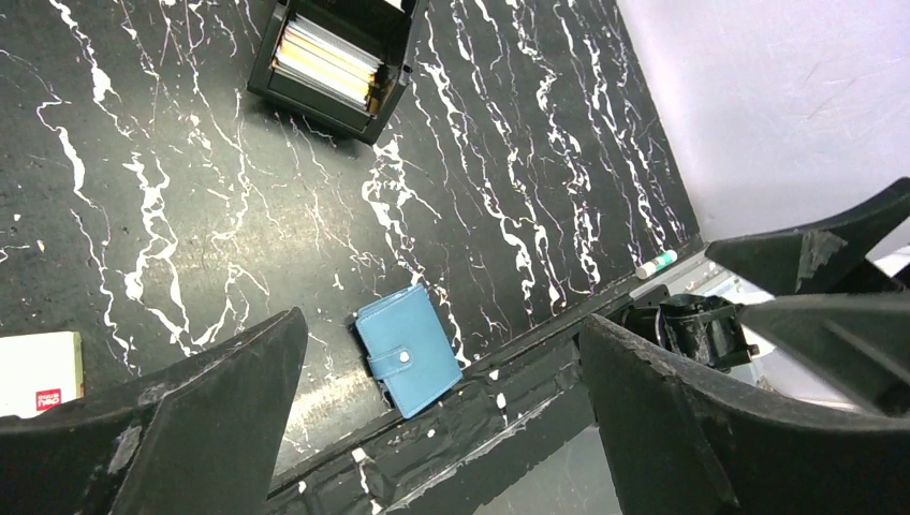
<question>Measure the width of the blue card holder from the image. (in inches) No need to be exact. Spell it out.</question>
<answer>Three inches</answer>
